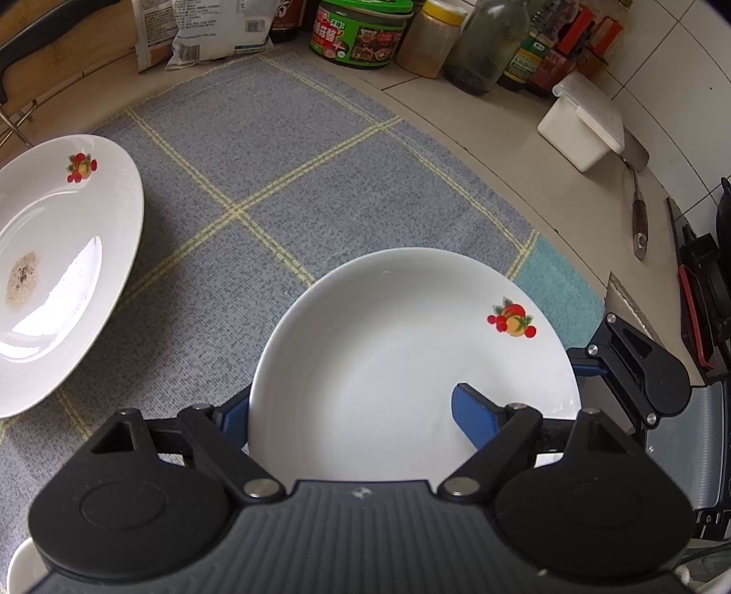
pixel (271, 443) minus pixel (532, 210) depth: -15.2 cm
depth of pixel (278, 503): 5.5 cm
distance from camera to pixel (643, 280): 30.8 cm
